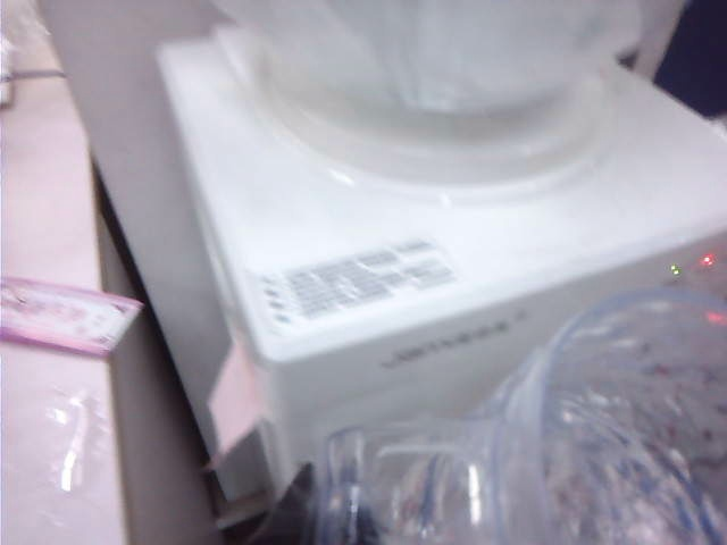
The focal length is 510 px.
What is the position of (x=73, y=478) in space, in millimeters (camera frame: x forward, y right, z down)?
(355, -206, 141)

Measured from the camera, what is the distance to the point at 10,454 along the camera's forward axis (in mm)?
364

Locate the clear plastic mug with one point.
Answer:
(591, 430)

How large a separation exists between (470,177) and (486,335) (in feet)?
0.246

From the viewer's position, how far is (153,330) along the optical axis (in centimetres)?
59.9

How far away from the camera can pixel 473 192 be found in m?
0.241

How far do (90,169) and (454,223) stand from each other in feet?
1.724

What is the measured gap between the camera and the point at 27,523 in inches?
13.14

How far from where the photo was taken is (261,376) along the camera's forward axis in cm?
20.4

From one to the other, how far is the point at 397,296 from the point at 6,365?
14.87 inches

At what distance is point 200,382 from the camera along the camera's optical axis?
63.9cm

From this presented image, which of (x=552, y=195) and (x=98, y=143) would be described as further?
(x=98, y=143)

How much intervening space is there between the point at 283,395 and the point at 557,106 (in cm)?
19.2

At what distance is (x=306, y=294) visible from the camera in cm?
19.7

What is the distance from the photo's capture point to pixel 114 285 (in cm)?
50.3

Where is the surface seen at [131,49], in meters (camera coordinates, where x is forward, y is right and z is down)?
(0.368, -0.172, -0.160)

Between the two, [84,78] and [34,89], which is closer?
[84,78]

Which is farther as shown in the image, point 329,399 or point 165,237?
point 165,237
